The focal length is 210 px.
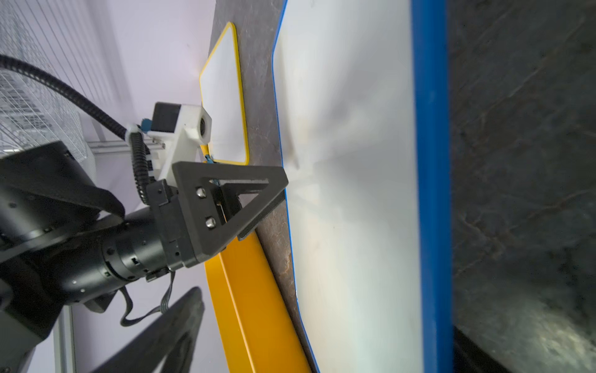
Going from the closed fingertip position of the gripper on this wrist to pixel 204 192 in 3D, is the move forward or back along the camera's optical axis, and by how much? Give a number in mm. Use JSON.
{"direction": "forward", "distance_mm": 46}

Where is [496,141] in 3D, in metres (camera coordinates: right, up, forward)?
(0.088, 0.017, 0.093)

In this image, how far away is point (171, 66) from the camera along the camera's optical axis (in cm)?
49.6

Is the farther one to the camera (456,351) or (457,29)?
(457,29)

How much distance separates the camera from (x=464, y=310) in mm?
114

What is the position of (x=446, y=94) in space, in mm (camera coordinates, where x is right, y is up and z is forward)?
(67, 37, 95)

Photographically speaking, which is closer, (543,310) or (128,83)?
(543,310)

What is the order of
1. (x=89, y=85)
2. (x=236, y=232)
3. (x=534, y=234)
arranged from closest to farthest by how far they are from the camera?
(x=534, y=234) < (x=236, y=232) < (x=89, y=85)

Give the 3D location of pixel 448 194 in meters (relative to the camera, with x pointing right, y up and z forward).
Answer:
(0.070, -0.005, 0.098)

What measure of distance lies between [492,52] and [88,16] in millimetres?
580

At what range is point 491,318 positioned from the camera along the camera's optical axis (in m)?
0.10

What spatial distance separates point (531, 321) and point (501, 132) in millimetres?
79

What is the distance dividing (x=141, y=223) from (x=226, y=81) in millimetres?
282

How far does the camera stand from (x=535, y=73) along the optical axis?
0.265ft

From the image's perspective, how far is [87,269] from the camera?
0.475ft

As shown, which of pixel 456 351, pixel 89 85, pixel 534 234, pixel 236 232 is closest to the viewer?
pixel 456 351

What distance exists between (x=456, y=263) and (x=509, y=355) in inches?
1.66

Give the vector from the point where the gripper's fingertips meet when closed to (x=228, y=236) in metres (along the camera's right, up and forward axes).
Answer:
(-0.048, 0.017, 0.045)

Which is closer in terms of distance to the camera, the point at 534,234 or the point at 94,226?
the point at 534,234

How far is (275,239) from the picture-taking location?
30.3 cm

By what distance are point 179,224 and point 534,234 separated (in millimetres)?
178

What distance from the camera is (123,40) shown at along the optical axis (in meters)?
0.42

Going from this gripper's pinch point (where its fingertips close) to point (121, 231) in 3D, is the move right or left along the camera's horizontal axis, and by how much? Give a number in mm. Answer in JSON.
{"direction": "left", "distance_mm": 132}

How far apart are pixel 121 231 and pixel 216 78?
34.3cm

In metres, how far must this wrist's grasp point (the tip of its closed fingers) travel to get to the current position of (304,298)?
0.17

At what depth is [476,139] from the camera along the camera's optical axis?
98 mm

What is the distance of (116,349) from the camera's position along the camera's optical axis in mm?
559
